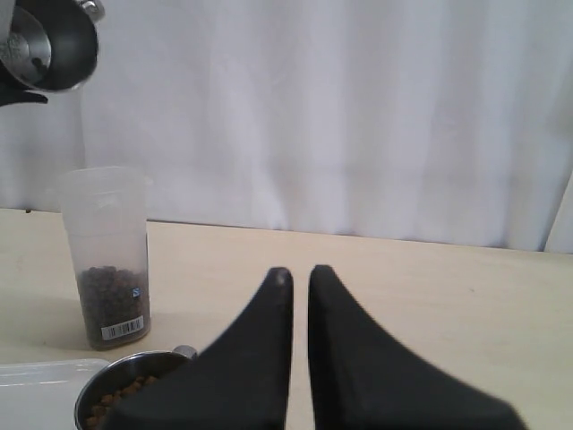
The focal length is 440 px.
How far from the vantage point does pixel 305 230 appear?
2.285 ft

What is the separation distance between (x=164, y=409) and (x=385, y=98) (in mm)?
592

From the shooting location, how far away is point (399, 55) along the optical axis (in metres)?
0.578

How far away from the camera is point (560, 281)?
0.591 m

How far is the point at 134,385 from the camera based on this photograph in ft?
1.065

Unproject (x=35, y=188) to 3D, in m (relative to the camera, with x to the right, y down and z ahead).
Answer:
(-0.403, -0.016, 0.717)

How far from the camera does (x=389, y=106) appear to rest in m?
0.605

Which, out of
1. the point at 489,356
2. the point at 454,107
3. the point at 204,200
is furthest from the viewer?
the point at 204,200

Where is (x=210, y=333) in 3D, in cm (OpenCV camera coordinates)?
(-7.9, 14.2, 46.6)

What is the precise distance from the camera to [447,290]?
559 millimetres

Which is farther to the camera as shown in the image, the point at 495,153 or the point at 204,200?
the point at 204,200

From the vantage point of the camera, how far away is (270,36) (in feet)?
1.919

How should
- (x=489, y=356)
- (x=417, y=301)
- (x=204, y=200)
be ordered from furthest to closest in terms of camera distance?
(x=204, y=200) → (x=417, y=301) → (x=489, y=356)

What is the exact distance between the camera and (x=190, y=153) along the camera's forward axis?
663 mm

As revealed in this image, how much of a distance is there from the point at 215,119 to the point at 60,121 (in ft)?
0.772

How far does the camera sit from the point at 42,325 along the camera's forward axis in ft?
1.543

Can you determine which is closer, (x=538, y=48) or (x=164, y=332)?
(x=164, y=332)

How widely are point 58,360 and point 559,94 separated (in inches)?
25.85

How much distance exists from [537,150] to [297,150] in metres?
0.328

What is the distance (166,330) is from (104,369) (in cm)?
15.8

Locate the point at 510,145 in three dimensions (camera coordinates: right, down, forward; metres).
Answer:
(0.308, -0.072, 0.610)

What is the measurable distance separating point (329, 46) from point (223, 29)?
143mm

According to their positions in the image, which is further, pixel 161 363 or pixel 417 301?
pixel 417 301
